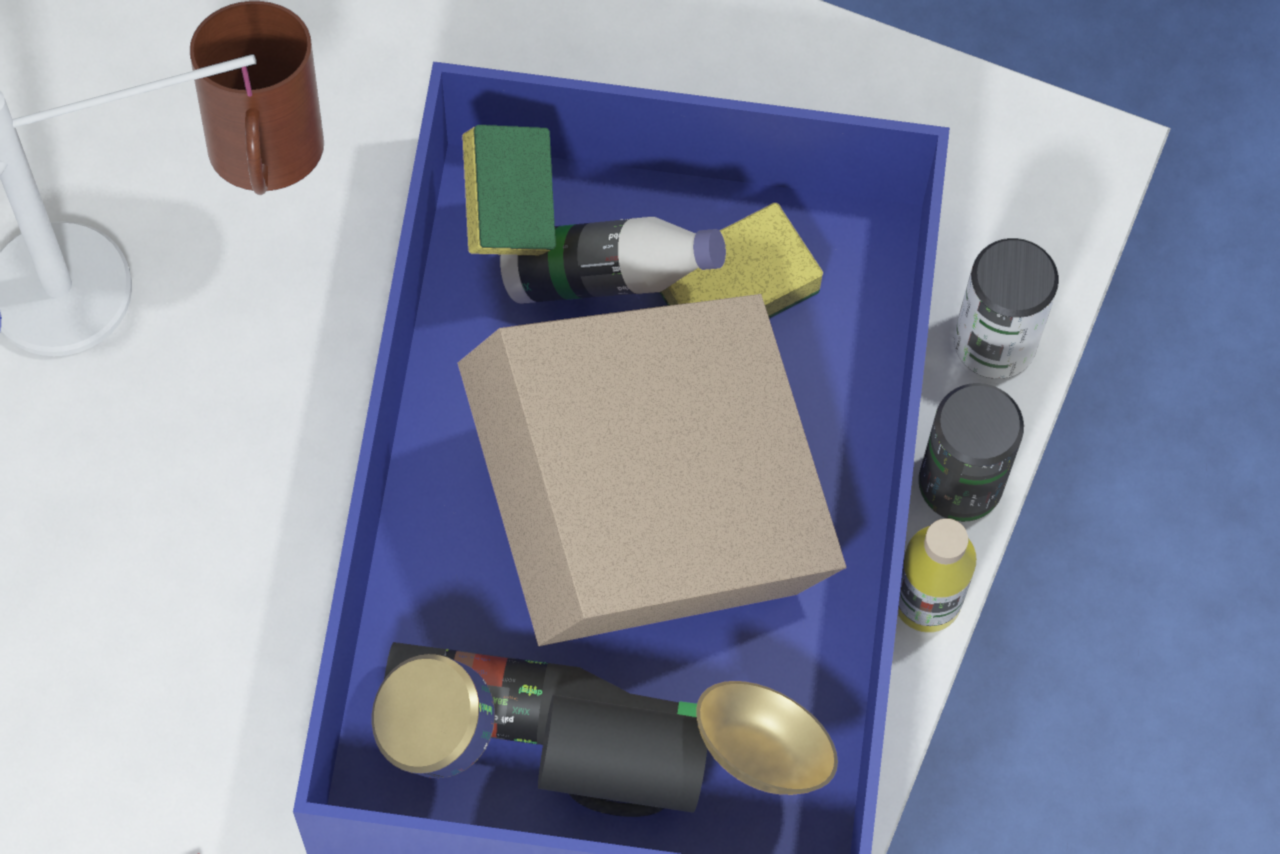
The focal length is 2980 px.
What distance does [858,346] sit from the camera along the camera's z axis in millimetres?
2330

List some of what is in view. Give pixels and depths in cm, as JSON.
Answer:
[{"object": "bottle", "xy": [936, 576], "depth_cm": 214.9}]

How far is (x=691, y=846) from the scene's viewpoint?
7.127 feet

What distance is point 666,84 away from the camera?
2.421 meters

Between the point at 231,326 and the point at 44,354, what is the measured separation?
0.146 m

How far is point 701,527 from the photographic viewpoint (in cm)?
214.0

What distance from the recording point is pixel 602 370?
7.036ft

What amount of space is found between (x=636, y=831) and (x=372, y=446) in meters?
0.341

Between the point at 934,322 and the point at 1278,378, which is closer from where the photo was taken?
the point at 934,322

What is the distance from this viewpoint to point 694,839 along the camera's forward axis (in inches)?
85.61

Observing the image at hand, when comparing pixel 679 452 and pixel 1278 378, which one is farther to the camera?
pixel 1278 378

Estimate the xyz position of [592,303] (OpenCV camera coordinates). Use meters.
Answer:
(-0.037, -0.097, 2.340)

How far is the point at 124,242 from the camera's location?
235.7cm

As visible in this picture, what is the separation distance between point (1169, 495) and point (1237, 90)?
471 mm

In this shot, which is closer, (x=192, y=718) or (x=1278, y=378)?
(x=192, y=718)

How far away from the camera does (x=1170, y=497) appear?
2.956 metres

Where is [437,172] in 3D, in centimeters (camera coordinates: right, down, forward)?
(-16.0, -20.1, 234.6)

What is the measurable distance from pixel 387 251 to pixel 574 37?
245 mm
